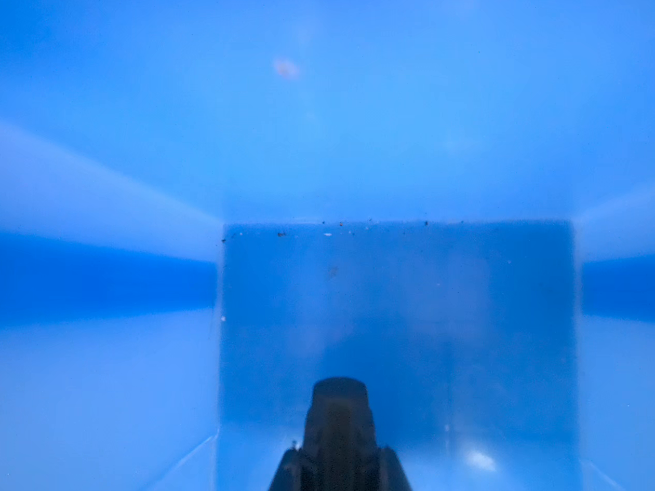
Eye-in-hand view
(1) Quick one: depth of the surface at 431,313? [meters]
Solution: 0.119 meters
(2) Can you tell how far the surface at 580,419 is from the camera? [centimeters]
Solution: 10.6 centimeters
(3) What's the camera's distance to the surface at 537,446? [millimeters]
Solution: 109 millimeters
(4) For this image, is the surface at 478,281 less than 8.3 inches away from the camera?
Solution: yes
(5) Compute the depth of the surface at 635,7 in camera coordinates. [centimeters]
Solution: 3.9 centimeters
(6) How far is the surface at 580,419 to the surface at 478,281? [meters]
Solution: 0.052 meters
